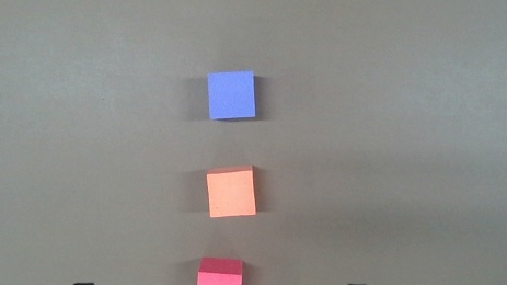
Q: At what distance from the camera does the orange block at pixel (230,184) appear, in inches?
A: 22.5 inches
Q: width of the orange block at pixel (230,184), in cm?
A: 6.0 centimetres
